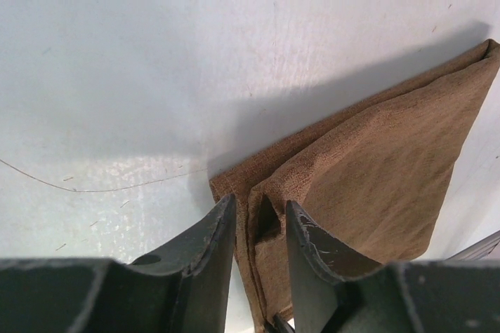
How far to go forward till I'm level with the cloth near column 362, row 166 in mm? 66 millimetres
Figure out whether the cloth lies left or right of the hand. right
